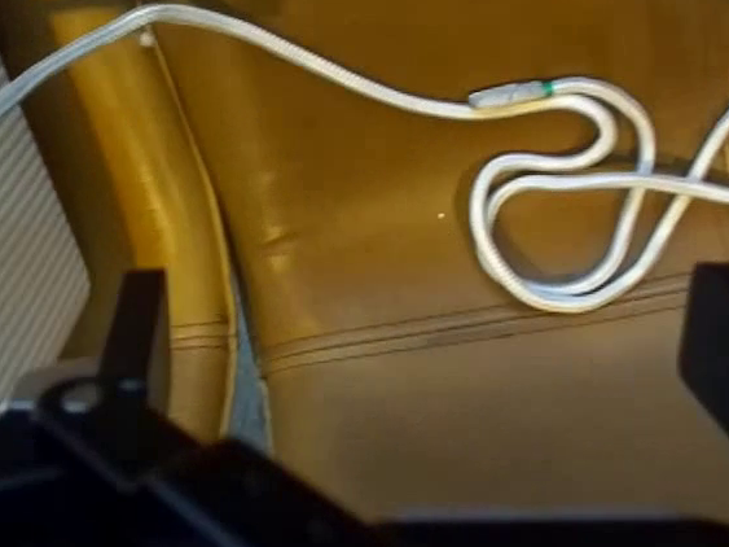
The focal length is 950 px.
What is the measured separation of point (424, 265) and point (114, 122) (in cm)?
15.1

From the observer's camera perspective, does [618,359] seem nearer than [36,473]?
No

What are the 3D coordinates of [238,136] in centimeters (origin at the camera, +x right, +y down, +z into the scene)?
(-5.6, -6.0, 41.2)

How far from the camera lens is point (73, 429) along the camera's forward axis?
10.7cm

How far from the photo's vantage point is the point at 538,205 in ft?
1.371

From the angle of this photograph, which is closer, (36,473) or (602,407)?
(36,473)

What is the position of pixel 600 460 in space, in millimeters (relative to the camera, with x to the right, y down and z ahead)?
(89, 71, 382)

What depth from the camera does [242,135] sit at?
41.1 centimetres

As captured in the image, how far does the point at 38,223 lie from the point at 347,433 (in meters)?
0.161

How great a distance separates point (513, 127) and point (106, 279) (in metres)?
0.200

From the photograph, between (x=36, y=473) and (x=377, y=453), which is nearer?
(x=36, y=473)

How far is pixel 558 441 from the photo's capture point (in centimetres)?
39.1

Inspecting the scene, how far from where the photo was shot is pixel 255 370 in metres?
0.440

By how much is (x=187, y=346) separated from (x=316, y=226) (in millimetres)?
79

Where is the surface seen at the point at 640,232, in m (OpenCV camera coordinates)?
(0.115, -0.018, 0.418)

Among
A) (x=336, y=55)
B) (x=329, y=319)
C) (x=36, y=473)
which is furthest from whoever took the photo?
(x=329, y=319)

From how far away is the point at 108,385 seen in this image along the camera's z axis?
0.116 meters

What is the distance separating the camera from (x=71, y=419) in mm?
109

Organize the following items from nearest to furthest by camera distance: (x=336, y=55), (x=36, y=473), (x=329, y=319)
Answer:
(x=36, y=473) → (x=336, y=55) → (x=329, y=319)

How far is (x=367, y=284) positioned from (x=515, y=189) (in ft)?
0.256

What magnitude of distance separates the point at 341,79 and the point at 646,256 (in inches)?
5.80

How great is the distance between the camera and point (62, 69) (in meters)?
0.389

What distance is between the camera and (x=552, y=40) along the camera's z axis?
38.3 centimetres
